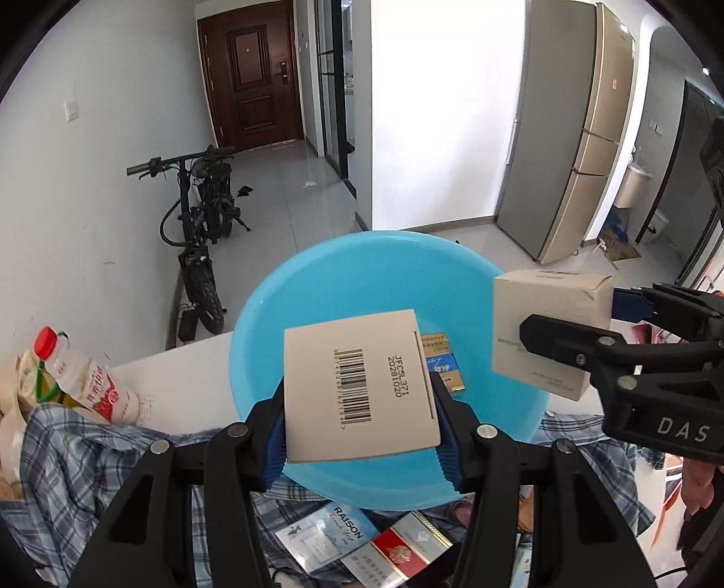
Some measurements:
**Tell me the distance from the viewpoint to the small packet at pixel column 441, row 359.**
13.0 inches

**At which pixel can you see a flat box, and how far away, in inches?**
column 359, row 385, 3.4 inches

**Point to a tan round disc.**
I can't answer that: there isn't a tan round disc in the photo.

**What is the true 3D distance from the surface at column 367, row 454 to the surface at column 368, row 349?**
1.4 inches

